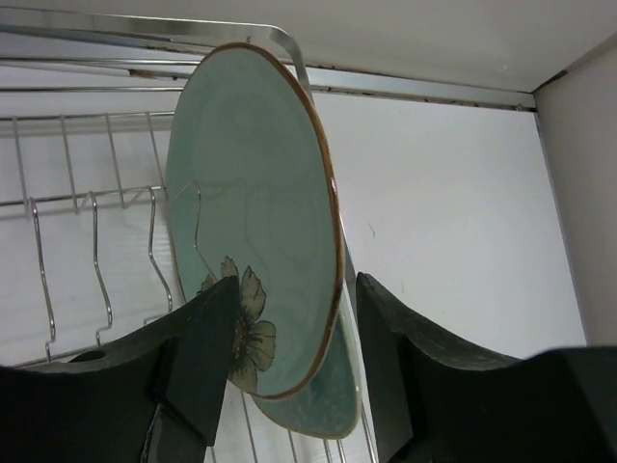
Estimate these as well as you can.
**Question:** Say whether the arm needs to shift left or right to align with the floral green plate at (255,222). Tell me briefly.
**Answer:** Looks like left.

**Question:** How far are the tips of the gripper jaws from the squarish green plate at (333,410)? Roughly is fine. Answer in a sentence.
**Answer:** The gap is 83 mm.

**Question:** Can you tell how far the floral green plate at (255,222) is from the camera? Roughly is fine. Answer in a sentence.
**Answer:** It's about 203 mm away.

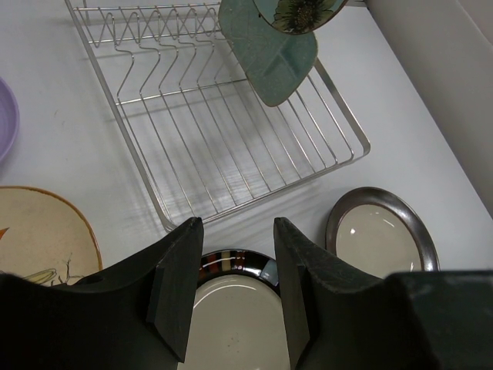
**Question:** Say whether the arm needs to shift left or right to align with the tan plate at (38,231). Tell me briefly.
**Answer:** Looks like left.

**Question:** Can you tell how far the tan plate at (38,231) is from the camera? Roughly is fine. Answer in a sentence.
**Answer:** It's about 333 mm away.

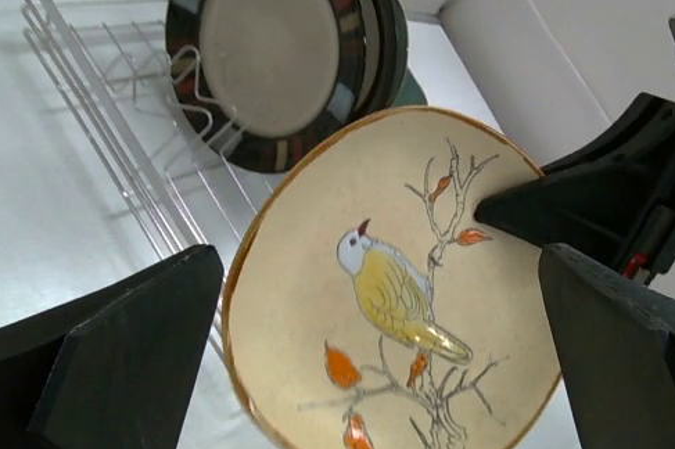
**Question:** Say whether the arm needs to shift left or right to align with the black-rimmed plate at (268,35). Tell me briefly.
**Answer:** Looks like left.

**Question:** Can you tell how far the bird plate at (395,298) is from the camera? Roughly is fine. Answer in a sentence.
**Answer:** It's about 289 mm away.

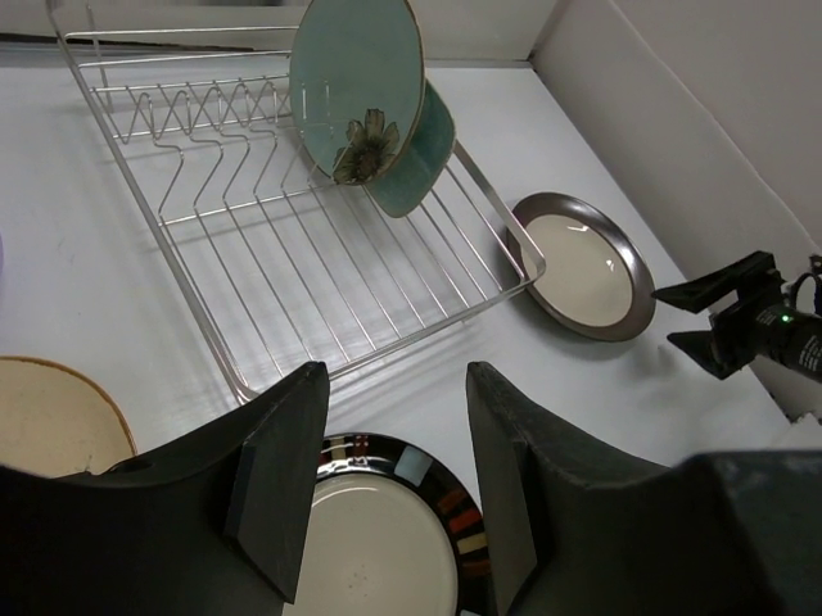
**Question:** Say whether the arm needs to shift left or right to align with the tan plate at (52,417). Tell me briefly.
**Answer:** Looks like left.

**Question:** Can you tell how far the dish rack at (257,244) is from the camera? Roughly is fine. Answer in a sentence.
**Answer:** It's about 497 mm away.

